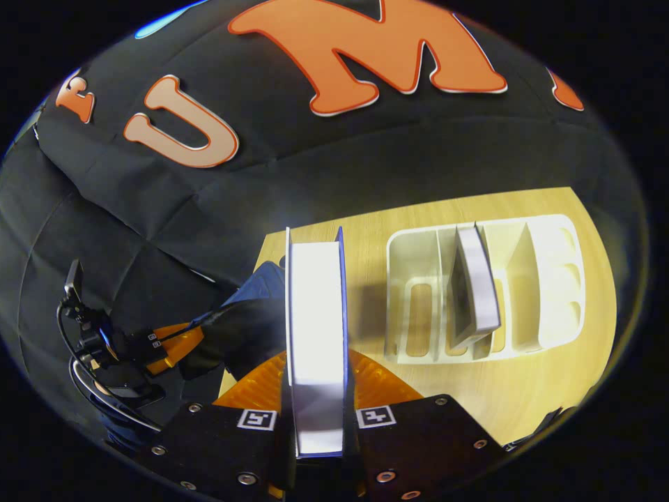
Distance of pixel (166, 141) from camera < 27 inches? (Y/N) Y.
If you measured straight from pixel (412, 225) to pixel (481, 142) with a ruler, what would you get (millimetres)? Best guess: 323 millimetres.
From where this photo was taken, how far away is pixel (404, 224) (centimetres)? About 60.3 centimetres.
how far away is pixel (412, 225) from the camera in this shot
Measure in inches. It's about 23.2 inches away.
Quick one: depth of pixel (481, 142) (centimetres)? 33.0 centimetres.
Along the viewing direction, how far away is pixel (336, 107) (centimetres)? Its depth is about 30.6 centimetres.
